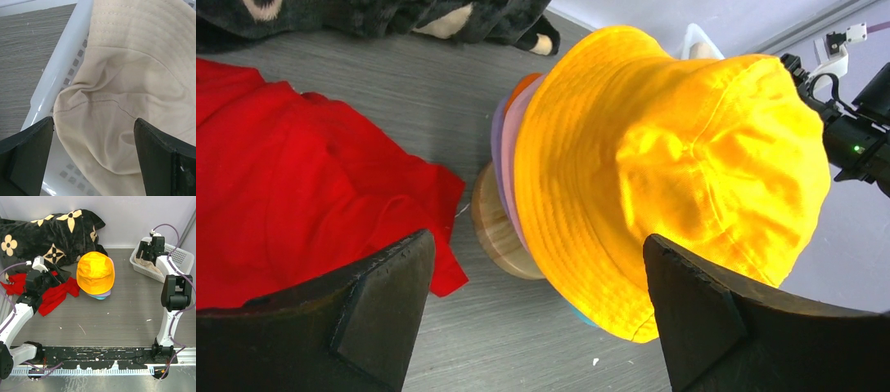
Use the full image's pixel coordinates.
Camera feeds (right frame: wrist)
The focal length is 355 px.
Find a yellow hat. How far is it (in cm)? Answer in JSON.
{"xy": [670, 163], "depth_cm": 19.1}
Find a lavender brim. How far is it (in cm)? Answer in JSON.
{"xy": [498, 142], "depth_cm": 29.0}
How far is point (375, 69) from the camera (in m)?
0.349
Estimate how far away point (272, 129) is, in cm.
22.6
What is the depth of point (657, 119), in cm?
19.2
